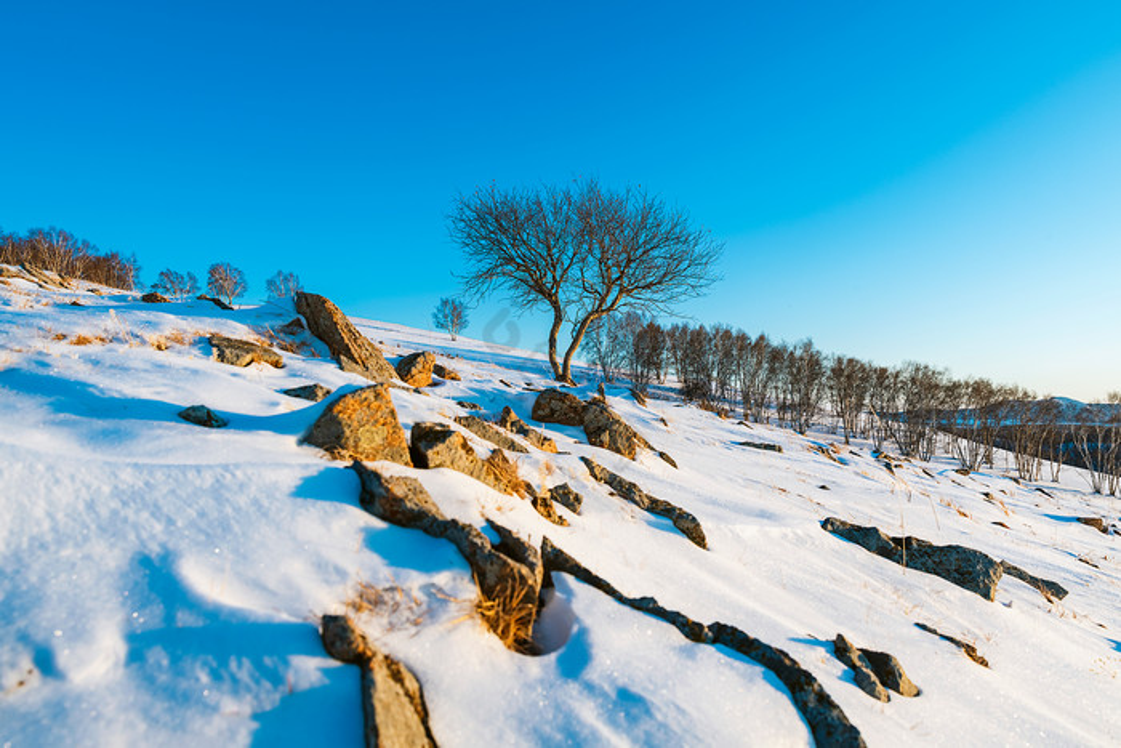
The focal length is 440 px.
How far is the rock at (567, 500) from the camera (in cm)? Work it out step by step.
Endpoints: (548, 489), (580, 509)
Real size ~ 31.6 cm
Apparent size = sqrt((580 - 548)**2 + (509 - 489)**2) = 38 px
Distance = focal length * real size / apparent size = 440 * 31.6 / 38 = 365.9 cm
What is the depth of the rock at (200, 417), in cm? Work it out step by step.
Endpoints: (178, 412), (227, 424)
Real size ~ 34.8 cm
Apparent size = sqrt((227 - 178)**2 + (424 - 412)**2) = 50 px
Distance = focal length * real size / apparent size = 440 * 34.8 / 50 = 306.2 cm
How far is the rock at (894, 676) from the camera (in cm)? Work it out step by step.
Endpoints: (860, 650), (920, 693)
Real size ~ 41.9 cm
Apparent size = sqrt((920 - 860)**2 + (693 - 650)**2) = 74 px
Distance = focal length * real size / apparent size = 440 * 41.9 / 74 = 249.1 cm
